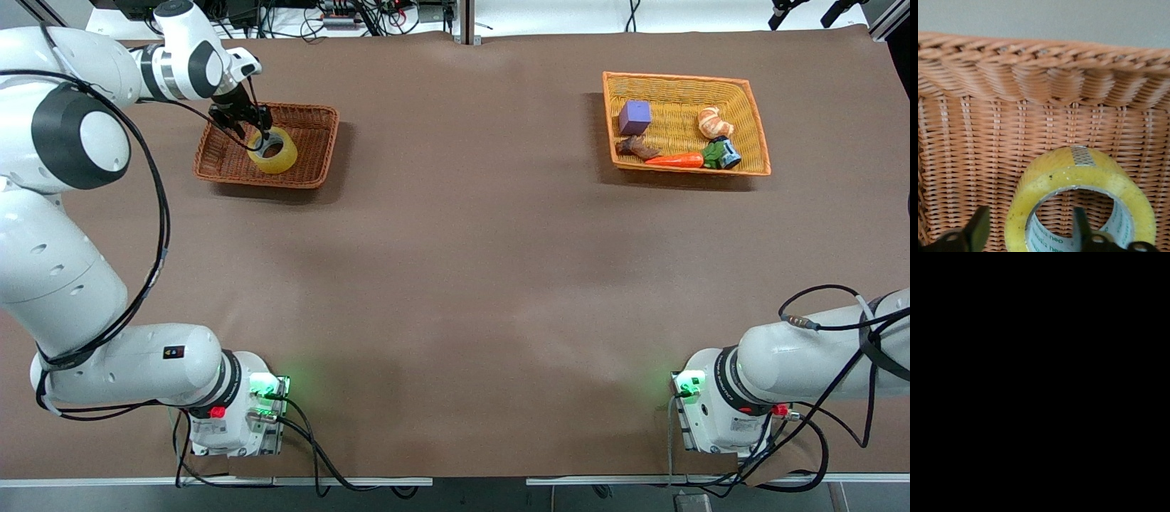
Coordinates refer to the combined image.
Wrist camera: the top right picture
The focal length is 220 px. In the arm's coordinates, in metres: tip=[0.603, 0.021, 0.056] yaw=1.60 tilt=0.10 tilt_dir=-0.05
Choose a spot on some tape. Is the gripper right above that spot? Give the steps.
Tape: at (1057, 171)
Where the gripper would land: (1031, 223)
Error right in the image: about 0.020 m
Error up in the image: about 0.041 m
Image right, in the arm's axes = (cos(yaw), sin(yaw)) = (cos(1.60), sin(1.60)) = (-0.029, 1.000)
Image up, in the arm's axes = (-sin(yaw), cos(yaw)) = (-1.000, -0.029)
Move = error right * image right + error up * image up = 0.020 * (-0.029, 1.000) + 0.041 * (-1.000, -0.029) = (-0.042, 0.019) m
New position = tip + move = (0.603, 0.021) + (-0.042, 0.019) = (0.561, 0.040) m
Length of the move = sqrt((-0.042)^2 + 0.019^2) = 0.046 m
Lined up (within 0.02 m)? 0.046 >= 0.02, so no
